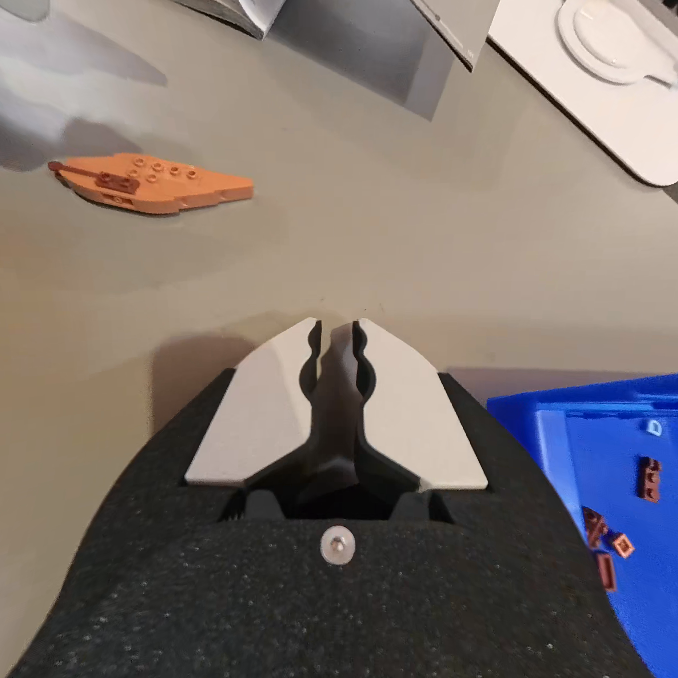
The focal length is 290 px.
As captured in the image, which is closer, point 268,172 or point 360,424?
point 360,424

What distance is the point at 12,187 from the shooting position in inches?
5.43

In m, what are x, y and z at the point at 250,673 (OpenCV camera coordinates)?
(-0.011, 0.043, 0.037)

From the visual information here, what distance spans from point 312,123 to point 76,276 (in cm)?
15.1

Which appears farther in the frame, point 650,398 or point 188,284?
point 188,284

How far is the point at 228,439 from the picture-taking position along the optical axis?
0.235ft

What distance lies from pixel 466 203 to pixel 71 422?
0.235 metres

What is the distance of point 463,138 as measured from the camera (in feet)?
0.643

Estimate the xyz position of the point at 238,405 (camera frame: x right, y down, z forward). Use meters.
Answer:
(-0.028, 0.018, 0.081)

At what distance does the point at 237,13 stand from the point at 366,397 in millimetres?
233

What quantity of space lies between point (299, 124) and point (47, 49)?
135 mm

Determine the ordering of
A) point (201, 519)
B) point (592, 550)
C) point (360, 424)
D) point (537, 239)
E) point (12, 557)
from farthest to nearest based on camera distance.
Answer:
point (537, 239) → point (592, 550) → point (12, 557) → point (360, 424) → point (201, 519)

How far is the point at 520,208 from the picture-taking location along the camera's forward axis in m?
0.192

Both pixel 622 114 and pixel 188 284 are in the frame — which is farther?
pixel 622 114

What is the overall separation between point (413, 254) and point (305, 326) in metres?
0.088

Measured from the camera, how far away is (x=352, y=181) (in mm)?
174

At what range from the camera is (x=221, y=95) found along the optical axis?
0.170 metres

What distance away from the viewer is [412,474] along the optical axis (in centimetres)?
6.5

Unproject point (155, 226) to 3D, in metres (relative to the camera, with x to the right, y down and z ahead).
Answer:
(-0.092, -0.056, 0.147)

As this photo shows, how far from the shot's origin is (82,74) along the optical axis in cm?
15.7

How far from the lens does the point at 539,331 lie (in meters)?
0.174

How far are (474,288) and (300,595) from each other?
0.554 ft

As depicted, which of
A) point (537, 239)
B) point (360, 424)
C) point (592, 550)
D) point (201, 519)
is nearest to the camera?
point (201, 519)
